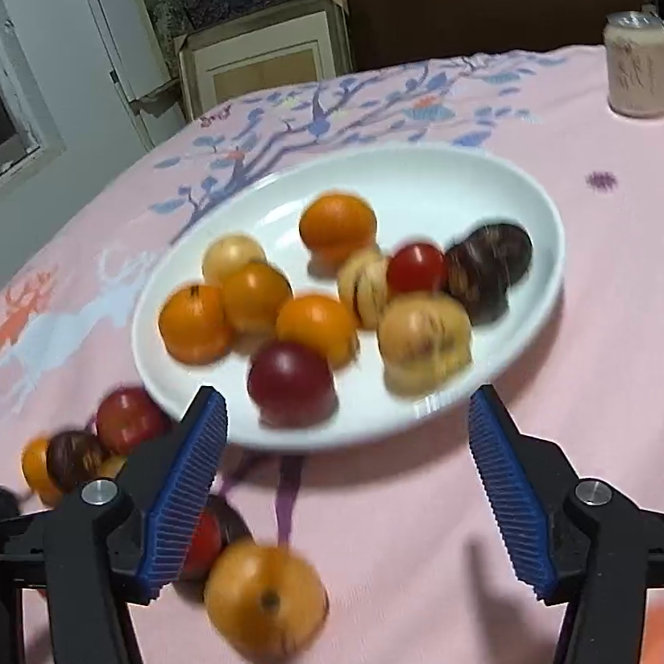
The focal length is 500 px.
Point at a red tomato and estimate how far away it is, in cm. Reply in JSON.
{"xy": [416, 267], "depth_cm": 22.9}
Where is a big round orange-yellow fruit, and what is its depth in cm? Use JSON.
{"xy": [263, 595], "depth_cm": 14.1}
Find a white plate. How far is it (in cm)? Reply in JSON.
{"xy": [425, 191], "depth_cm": 35.0}
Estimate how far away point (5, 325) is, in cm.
39.3
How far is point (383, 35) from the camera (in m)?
1.320
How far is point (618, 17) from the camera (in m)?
0.366
